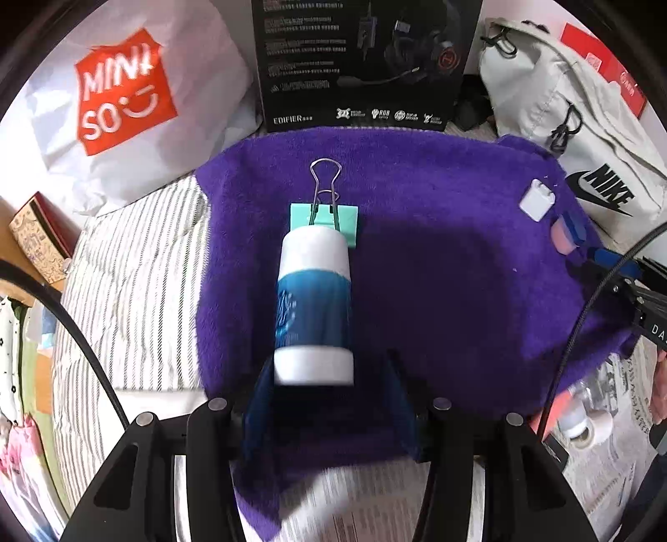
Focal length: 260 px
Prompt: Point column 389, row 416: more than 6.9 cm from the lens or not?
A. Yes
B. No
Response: A

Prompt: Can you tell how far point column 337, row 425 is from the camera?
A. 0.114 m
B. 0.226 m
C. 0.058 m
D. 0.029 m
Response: A

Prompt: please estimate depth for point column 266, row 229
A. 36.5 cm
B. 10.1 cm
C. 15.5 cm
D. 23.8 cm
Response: C

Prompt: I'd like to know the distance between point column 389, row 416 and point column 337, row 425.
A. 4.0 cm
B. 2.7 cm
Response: B

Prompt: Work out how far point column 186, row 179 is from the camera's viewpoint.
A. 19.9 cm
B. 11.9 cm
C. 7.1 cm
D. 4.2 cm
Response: A

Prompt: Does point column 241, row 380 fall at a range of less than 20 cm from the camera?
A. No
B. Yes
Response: B

